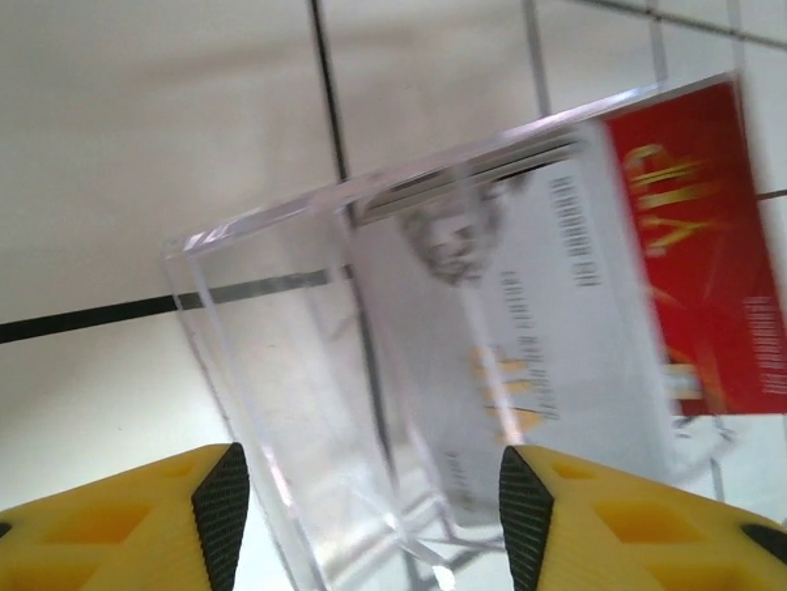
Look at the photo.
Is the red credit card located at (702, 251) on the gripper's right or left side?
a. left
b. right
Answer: b
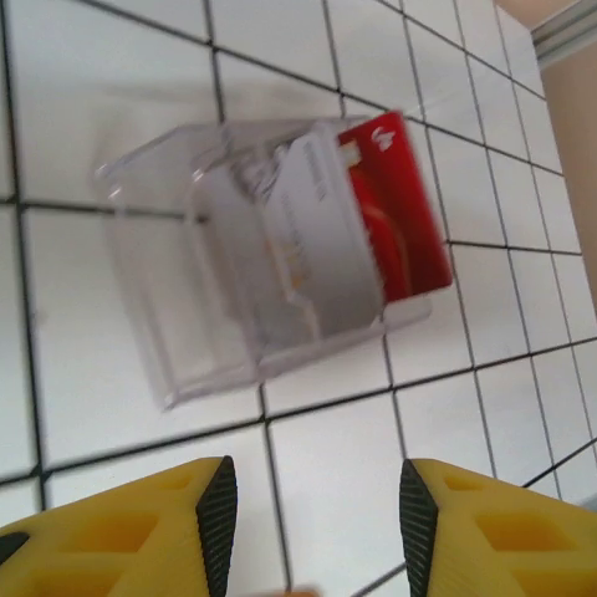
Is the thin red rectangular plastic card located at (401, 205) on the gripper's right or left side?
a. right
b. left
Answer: a
